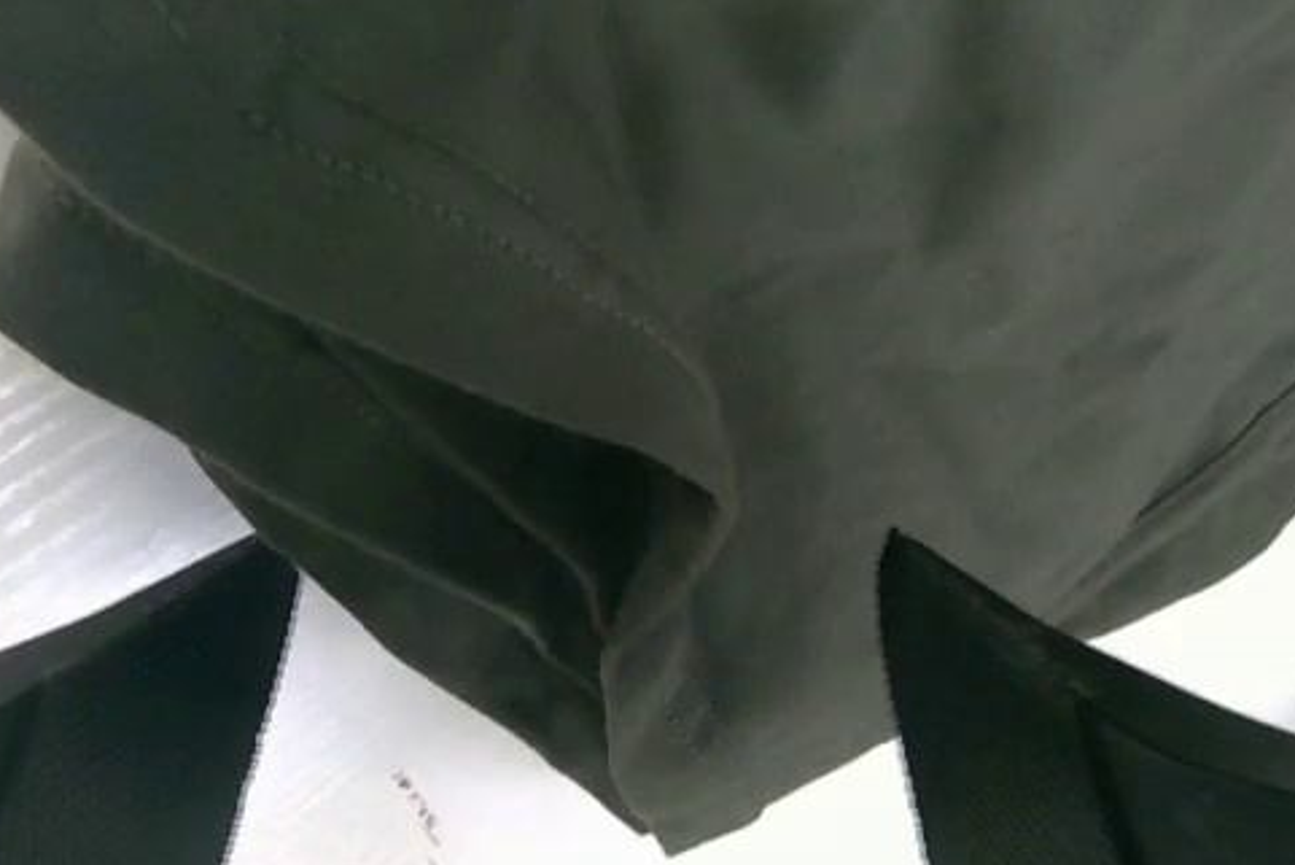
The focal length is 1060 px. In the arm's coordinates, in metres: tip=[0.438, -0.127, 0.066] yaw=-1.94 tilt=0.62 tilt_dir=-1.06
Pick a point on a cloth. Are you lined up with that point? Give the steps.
Cloth: at (612, 198)
Spot straight below the gripper: (530, 481)
Offset right in the image ≈ 0.021 m
Offset up in the image ≈ 0.039 m
Image right, in the arm's axes = (cos(yaw), sin(yaw)) = (cos(-1.94), sin(-1.94)) = (-0.361, -0.933)
Image up, in the arm's axes = (-sin(yaw), cos(yaw)) = (0.933, -0.361)
Move = offset right * image right + offset up * image up = 0.021 * (-0.361, -0.933) + 0.039 * (0.933, -0.361) = (0.029, -0.034) m
New position = tip + move = (0.438, -0.127) + (0.029, -0.034) = (0.467, -0.161) m
Distance to move = sqrt(0.029^2 + (-0.034)^2) = 0.045 m
Lined up (within 0.02 m)? 0.045 >= 0.02, so no
